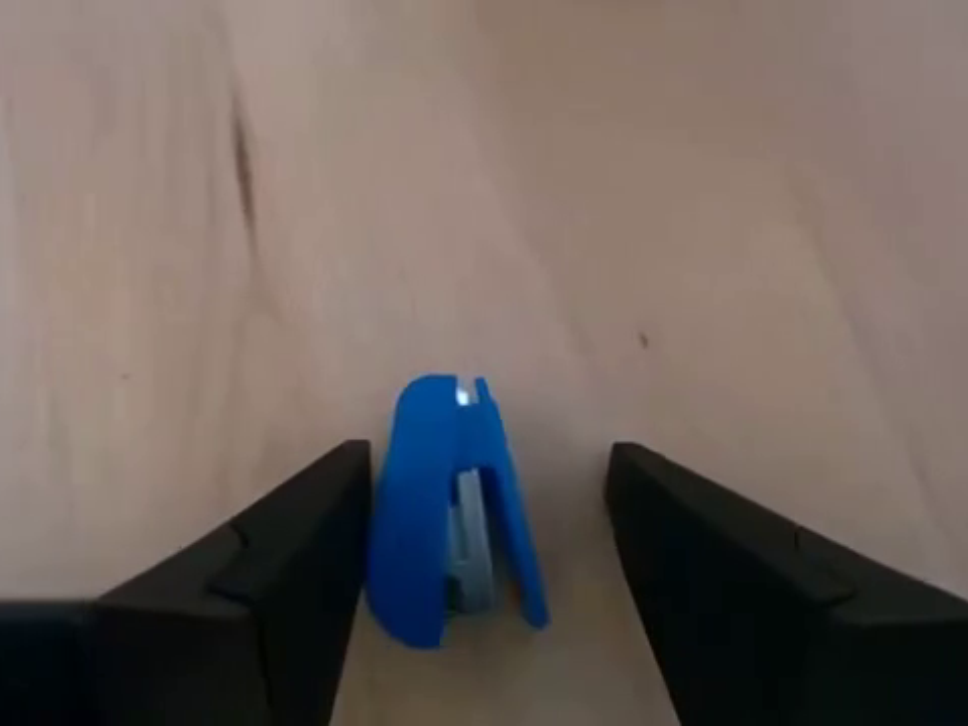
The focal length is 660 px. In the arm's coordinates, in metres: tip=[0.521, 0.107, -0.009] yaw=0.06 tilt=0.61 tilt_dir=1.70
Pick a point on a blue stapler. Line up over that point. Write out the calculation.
Blue stapler: pixel (450, 523)
Where the gripper would land: (501, 475)
Offset right in the image ≈ -0.009 m
Offset up in the image ≈ -0.009 m
Image right, in the arm's axes = (cos(yaw), sin(yaw)) = (cos(0.06), sin(0.06)) = (0.998, 0.060)
Image up, in the arm's axes = (-sin(yaw), cos(yaw)) = (-0.060, 0.998)
Move = offset right * image right + offset up * image up = -0.009 * (0.998, 0.060) + (-0.009) * (-0.060, 0.998) = (-0.008, -0.010) m
Target = tip + move = (0.521, 0.107) + (-0.008, -0.010) = (0.513, 0.097) m
Length of the move = sqrt((-0.008)^2 + (-0.010)^2) = 0.013 m
Already lined up (within 0.02 m)? 0.013 < 0.02, so yes
